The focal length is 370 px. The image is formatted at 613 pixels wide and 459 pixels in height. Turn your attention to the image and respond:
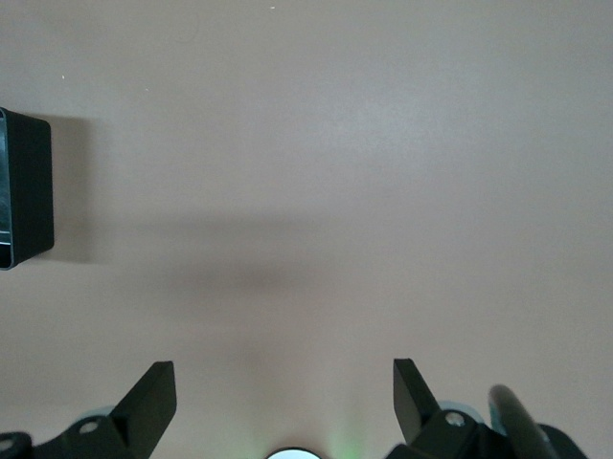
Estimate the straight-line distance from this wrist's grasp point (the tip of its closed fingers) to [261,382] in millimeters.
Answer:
576

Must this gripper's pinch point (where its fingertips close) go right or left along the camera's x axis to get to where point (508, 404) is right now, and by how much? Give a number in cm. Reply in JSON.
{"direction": "right", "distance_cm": 14.5}

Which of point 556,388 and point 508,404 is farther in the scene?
point 556,388

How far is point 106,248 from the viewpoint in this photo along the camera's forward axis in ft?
2.141

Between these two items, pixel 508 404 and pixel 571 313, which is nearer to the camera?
pixel 508 404

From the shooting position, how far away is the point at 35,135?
570mm

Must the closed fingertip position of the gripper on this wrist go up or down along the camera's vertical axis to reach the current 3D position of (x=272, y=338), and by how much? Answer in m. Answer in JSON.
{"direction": "down", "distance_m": 0.135}

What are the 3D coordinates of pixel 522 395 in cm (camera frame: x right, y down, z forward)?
(39.4, 30.4, 67.7)

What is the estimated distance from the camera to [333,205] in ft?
2.056

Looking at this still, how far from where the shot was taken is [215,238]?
644 millimetres

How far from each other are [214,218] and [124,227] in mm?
160

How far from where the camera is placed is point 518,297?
645mm

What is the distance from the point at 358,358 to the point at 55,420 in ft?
1.983

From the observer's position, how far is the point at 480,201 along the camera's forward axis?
61.8 centimetres

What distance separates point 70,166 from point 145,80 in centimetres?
19.7

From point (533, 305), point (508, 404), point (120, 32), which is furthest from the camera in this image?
point (533, 305)

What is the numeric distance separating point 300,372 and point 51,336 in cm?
47.0

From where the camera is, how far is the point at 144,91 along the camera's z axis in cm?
60.4

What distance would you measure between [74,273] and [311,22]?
59.4 cm

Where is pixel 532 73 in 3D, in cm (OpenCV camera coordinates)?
(35.2, -25.0, 57.9)

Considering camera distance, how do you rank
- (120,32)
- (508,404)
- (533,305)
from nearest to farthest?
1. (508,404)
2. (120,32)
3. (533,305)

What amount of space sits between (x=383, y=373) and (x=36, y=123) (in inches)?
28.09

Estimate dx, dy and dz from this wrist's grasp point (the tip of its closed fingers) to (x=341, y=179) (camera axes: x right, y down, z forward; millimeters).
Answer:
(65, -146, 455)

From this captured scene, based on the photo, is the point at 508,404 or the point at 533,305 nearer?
the point at 508,404

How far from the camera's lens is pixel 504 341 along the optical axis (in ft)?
2.165

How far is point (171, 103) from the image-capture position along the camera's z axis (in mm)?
606

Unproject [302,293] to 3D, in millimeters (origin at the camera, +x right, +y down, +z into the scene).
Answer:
(-12, 110, 656)
